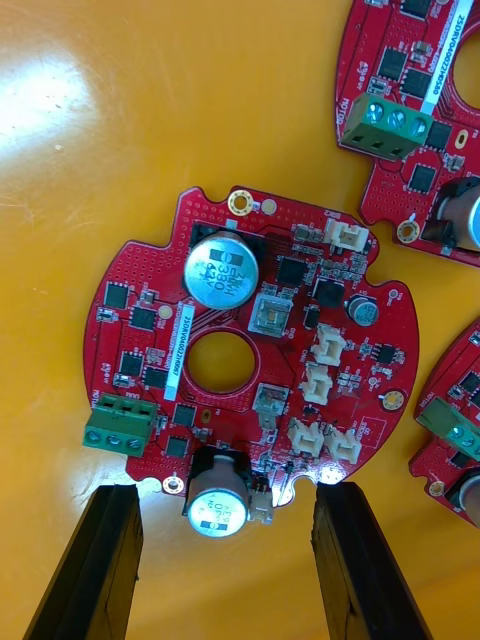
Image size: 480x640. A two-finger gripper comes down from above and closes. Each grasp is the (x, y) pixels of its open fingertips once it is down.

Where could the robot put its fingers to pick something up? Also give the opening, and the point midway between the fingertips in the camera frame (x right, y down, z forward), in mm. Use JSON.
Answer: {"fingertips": [[141, 256], [295, 276]], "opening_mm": 38, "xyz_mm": [-3, -11, 96]}

